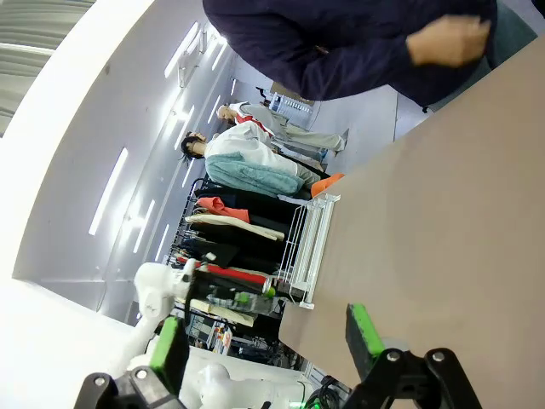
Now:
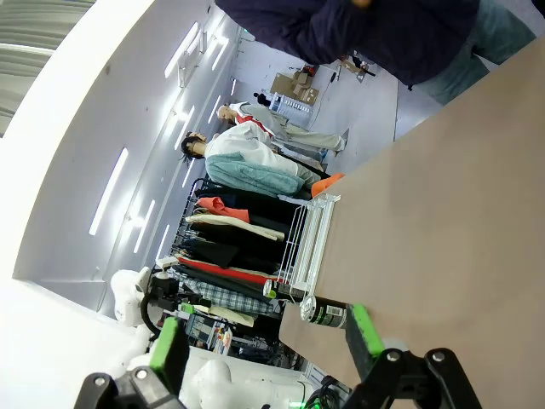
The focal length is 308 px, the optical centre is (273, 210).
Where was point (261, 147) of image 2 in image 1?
[260, 147]
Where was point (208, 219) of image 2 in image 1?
[208, 219]
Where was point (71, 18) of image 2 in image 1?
[71, 18]
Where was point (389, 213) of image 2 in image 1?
[389, 213]
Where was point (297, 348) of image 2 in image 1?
[297, 348]
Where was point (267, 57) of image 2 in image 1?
hidden
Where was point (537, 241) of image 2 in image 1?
[536, 241]
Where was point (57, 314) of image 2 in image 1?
[57, 314]
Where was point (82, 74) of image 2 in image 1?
[82, 74]
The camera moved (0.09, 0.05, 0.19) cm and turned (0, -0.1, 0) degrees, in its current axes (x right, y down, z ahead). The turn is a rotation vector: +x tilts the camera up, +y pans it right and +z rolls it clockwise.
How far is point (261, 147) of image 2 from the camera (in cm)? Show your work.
Match in image 1: (260, 147)
Lens distortion: small
Corrected for the turn = (260, 147) rotated by (0, 0.1, 0) degrees = (261, 147)
Disparity in x = 261 − 261 = 0 px, too small to triangulate
Depth ≈ 226.4 cm
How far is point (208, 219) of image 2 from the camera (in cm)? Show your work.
Match in image 1: (208, 219)
Lens distortion: small
Corrected for the turn = (208, 219) rotated by (0, 0.1, 0) degrees = (209, 219)
Disparity in x = 209 − 208 = 1 px, too small to triangulate
Depth ≈ 186.9 cm
